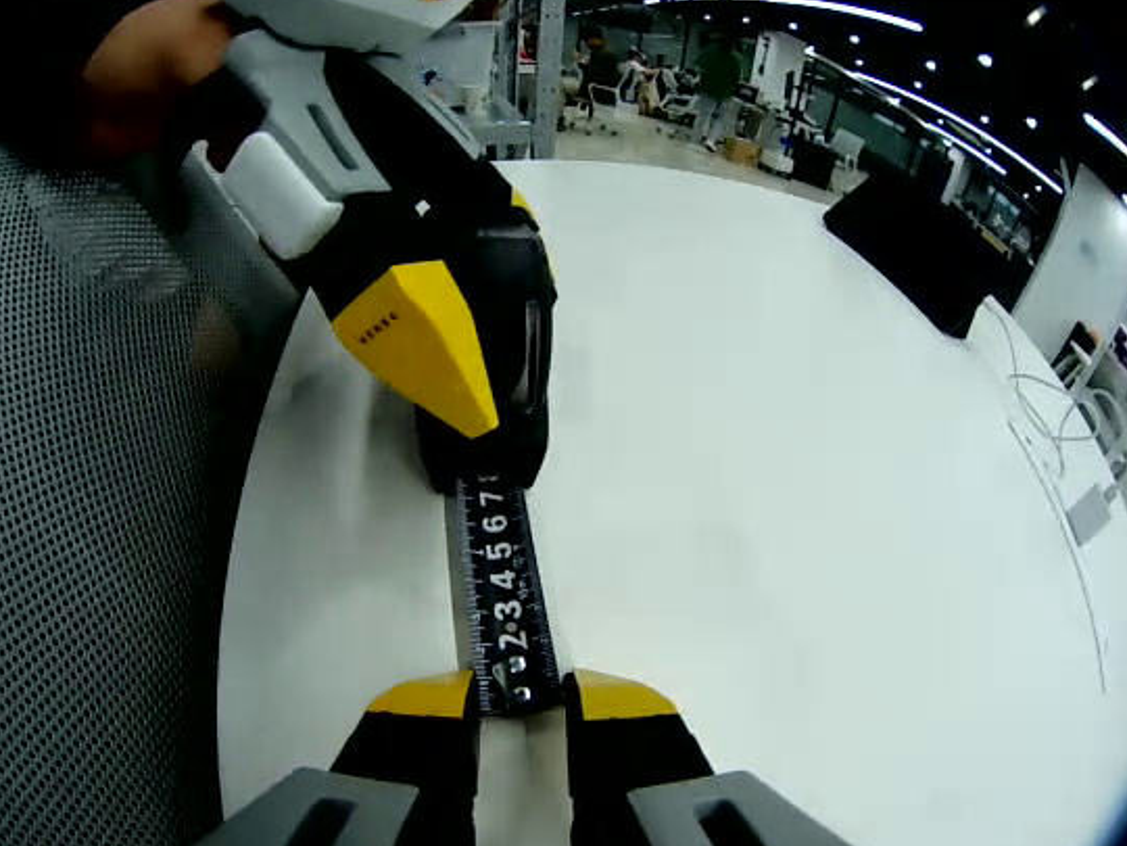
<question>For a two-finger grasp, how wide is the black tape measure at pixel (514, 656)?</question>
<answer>That'd be about 2.4 cm.</answer>
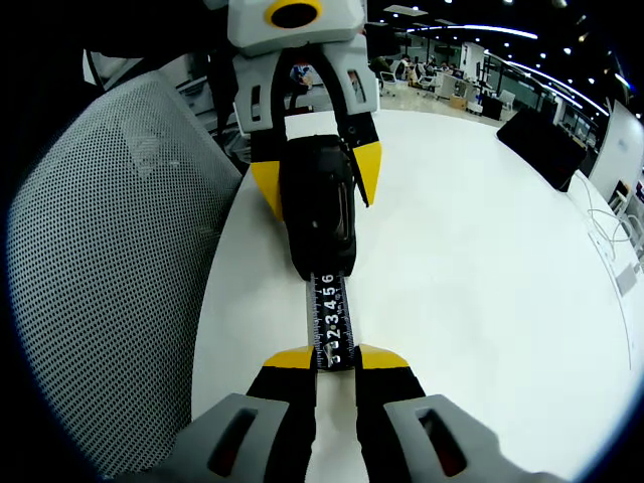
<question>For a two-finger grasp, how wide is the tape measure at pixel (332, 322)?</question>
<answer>That'd be about 2.3 cm.</answer>
